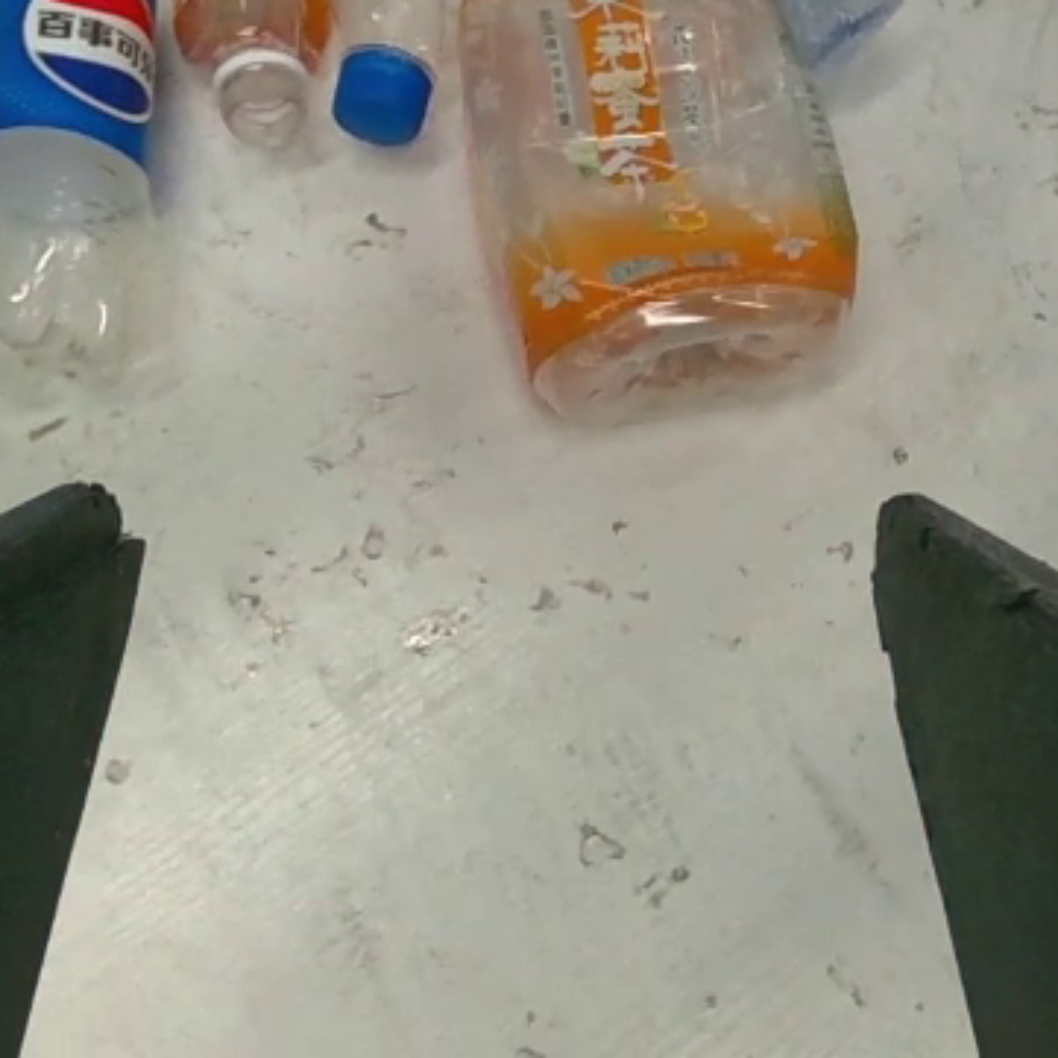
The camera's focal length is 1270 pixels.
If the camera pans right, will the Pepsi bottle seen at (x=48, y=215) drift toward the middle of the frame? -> No.
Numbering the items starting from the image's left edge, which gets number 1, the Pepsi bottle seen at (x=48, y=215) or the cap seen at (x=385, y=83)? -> The Pepsi bottle.
